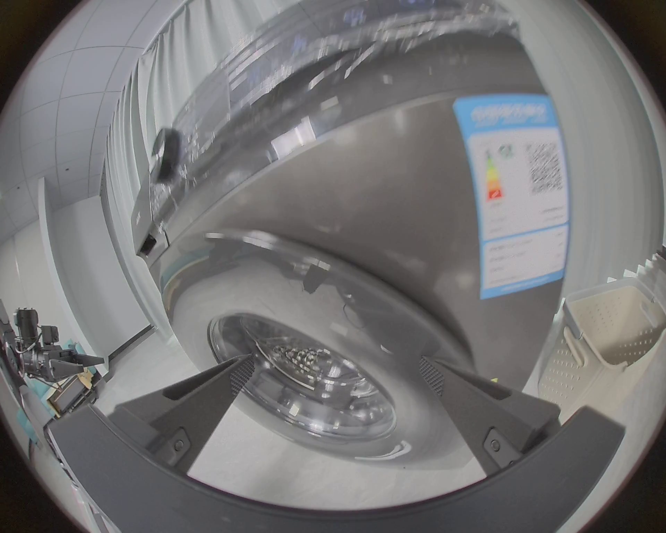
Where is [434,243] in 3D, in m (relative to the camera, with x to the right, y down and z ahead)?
(0.053, -0.012, 0.086)

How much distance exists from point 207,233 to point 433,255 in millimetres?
171

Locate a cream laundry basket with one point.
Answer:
[611, 332]

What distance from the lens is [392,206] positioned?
0.283ft

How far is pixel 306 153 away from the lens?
8.7cm

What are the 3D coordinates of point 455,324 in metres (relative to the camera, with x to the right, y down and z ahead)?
(0.079, 0.038, 0.100)

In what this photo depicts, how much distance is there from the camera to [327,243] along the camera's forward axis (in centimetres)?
10.6

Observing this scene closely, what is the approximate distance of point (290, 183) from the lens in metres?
0.10

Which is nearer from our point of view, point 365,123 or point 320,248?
point 365,123

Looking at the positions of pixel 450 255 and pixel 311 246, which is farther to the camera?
pixel 311 246

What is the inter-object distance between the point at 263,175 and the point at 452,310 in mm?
143

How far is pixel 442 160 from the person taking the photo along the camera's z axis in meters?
0.07

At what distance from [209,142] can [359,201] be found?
112 millimetres

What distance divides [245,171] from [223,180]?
0.073ft

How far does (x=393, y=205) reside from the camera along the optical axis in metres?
0.09

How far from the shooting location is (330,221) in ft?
0.33

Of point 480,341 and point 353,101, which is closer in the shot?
point 353,101

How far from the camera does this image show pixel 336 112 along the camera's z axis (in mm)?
74
